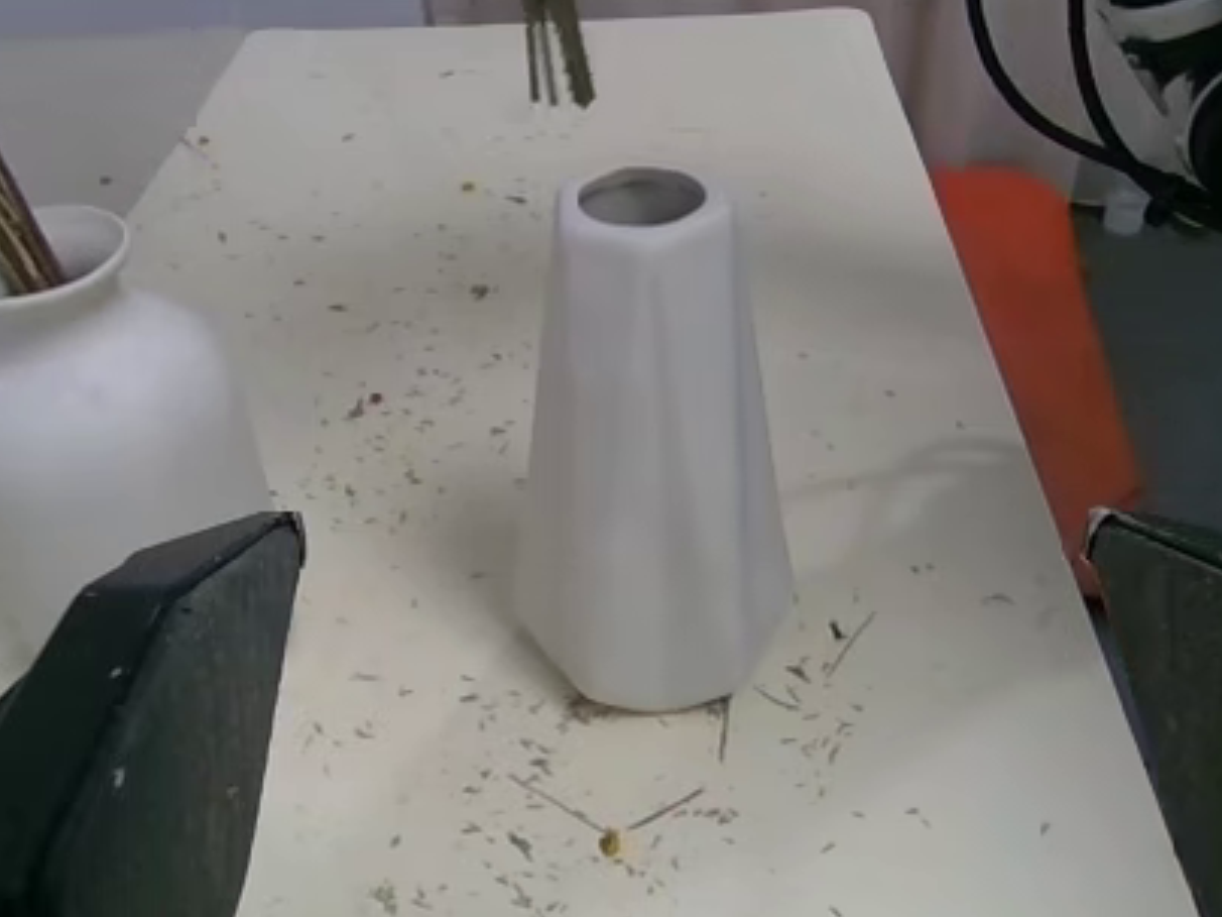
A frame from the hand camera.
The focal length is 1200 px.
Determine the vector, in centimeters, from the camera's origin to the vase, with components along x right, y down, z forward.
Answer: 1.9, 2.4, 29.1
